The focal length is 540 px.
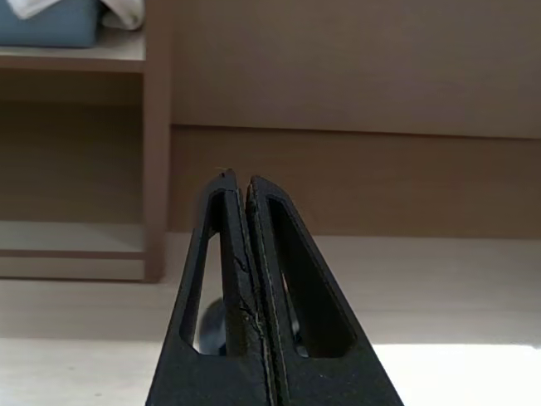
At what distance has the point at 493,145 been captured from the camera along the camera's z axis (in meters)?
1.46

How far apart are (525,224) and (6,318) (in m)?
1.06

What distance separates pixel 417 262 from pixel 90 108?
0.79 metres

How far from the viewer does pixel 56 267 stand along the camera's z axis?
89.6 centimetres

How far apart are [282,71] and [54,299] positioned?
74.1 centimetres

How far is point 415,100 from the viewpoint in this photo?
1.39 m

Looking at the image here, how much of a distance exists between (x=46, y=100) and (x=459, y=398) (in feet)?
3.42

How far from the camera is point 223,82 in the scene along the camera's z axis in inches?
50.65

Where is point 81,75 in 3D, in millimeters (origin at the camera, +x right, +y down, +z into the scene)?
(-436, -296, 1191)

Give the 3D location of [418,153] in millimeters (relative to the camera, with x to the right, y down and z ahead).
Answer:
(361, -124, 1386)

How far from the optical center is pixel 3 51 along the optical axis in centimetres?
66.4

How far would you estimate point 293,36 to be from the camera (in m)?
1.24

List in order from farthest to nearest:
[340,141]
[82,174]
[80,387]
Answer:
1. [340,141]
2. [82,174]
3. [80,387]

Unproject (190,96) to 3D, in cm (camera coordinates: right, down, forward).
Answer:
(-19.9, -26.1, 129.8)

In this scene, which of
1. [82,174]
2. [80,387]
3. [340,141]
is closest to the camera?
[80,387]

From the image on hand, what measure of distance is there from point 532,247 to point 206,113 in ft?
2.57

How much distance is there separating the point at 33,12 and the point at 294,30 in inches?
27.70

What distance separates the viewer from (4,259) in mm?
869

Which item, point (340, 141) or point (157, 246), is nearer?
point (157, 246)

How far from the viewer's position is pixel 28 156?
41.33 inches

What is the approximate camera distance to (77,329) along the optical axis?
84.7 centimetres

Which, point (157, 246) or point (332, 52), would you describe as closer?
point (157, 246)
